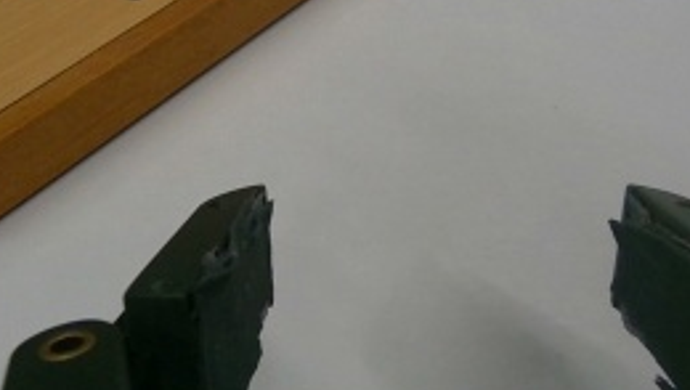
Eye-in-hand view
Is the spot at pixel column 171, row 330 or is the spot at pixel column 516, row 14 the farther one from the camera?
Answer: The spot at pixel column 516, row 14.
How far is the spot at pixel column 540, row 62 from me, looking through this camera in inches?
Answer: 6.8 inches.
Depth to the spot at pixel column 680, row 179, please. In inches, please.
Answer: 5.6 inches.
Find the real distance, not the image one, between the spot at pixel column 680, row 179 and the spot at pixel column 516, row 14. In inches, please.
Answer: 3.0 inches.
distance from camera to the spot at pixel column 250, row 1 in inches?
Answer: 7.3 inches.
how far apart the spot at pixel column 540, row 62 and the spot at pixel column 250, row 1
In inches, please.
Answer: 3.6 inches.
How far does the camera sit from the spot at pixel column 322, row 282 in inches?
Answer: 5.5 inches.
